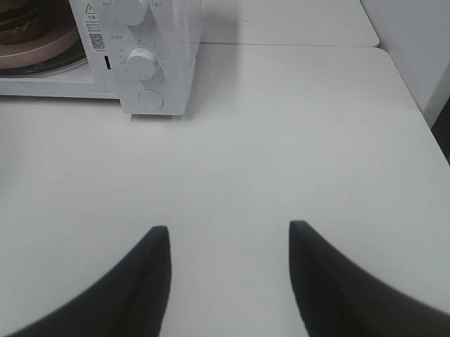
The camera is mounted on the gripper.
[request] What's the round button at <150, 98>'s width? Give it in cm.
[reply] I'd say 3.4cm.
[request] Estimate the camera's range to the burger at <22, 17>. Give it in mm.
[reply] Looks like 520mm.
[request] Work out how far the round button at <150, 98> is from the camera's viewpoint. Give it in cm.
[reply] Roughly 49.9cm.
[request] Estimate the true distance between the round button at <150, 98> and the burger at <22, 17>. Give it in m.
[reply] 0.227m
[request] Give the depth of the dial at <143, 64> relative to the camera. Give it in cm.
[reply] Its depth is about 44.0cm.
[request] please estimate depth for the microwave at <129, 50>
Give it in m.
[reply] About 0.444m from the camera.
